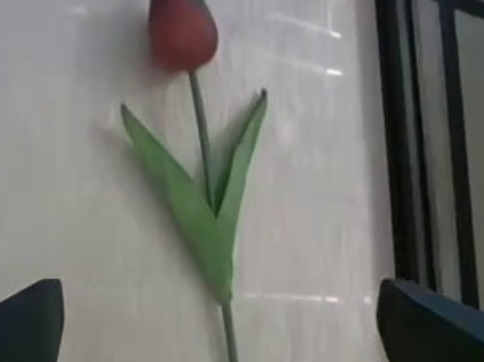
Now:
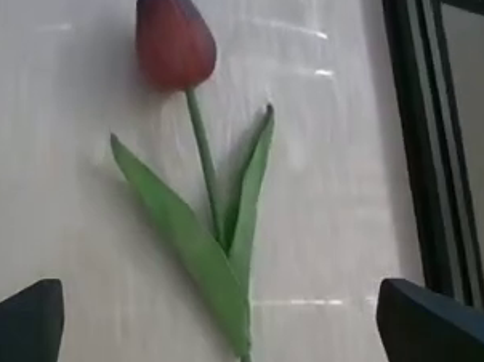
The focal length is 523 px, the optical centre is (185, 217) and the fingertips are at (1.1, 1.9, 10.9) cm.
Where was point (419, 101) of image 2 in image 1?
[400, 96]
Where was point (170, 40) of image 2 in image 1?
[178, 27]
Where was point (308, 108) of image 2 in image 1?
[299, 94]
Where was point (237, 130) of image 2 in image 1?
[234, 108]
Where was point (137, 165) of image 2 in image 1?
[142, 132]
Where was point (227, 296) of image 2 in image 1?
[212, 246]
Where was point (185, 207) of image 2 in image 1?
[182, 173]
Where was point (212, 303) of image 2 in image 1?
[199, 254]
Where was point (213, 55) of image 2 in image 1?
[215, 42]
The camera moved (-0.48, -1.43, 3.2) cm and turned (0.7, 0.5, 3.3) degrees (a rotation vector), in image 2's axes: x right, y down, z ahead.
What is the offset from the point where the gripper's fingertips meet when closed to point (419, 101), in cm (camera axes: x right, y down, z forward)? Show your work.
In image 1: (400, 96)
Lens distortion: small
With the camera's turn undone = (400, 96) rotated by (-0.7, -0.5, -3.3) degrees = (387, 91)
Parallax in x = 387 − 419 = -32 px
Pixels from centre = 387 − 185 = 202 px
Depth = (focal length × move right − pixels from centre × move ahead) / parallax = (523 × (-0.48) − 202 × 3.2) / (-32) = (-251.04 − 646.4) / (-32) = -897.44 / (-32) = 28.0 cm
Right of the camera = (x − centre x) × depth / focal length = (419 − 185) × 28.0 / 523 = 12.5 cm
Down from the camera = (y − centre y) × depth / focal length = (101 − 217) × 28.0 / 523 = -6.2 cm
From the fingertips = (right, down, depth) − fingertips = (12.5, -6.2, 28.0) − (1.1, 1.9, 10.9) = (11.4, -8.1, 17.1) cm
Is that point where the fingertips would close? no
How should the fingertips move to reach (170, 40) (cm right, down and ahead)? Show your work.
In image 1: (178, 27)
Lens distortion: small
With the camera's turn undone = (178, 27) rotated by (-0.7, -0.5, -3.3) degrees = (163, 35)
Parallax in x = 163 − 170 = -7 px, too small to triangulate
Estimated depth ≈ 21.8 cm
Right of the camera = (x − centre x) × depth / focal length = (170 − 185) × 21.8 / 523 = -0.6 cm
Down from the camera = (y − centre y) × depth / focal length = (40 − 217) × 21.8 / 523 = -7.4 cm
From the fingertips = (right, down, depth) − fingertips = (-0.6, -7.4, 21.8) − (1.1, 1.9, 10.9) = (-1.7, -9.3, 10.9) cm
Is that point where the fingertips would close? no
